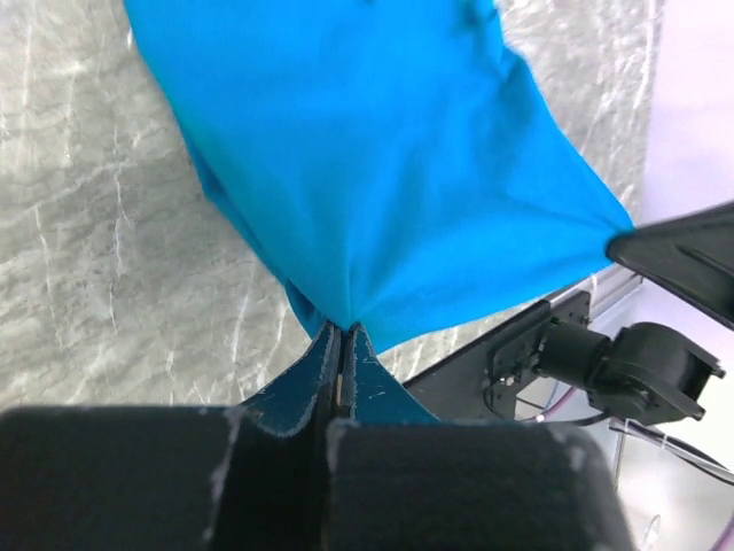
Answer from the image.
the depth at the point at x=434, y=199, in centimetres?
roughly 24.3 centimetres
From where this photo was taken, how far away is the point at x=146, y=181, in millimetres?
roughly 212 millimetres
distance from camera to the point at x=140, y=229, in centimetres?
roughly 21.5 centimetres
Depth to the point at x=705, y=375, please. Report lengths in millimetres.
roughly 387 millimetres
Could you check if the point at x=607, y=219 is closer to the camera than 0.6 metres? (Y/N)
Y
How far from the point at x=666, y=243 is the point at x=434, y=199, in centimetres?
roughly 12.9 centimetres
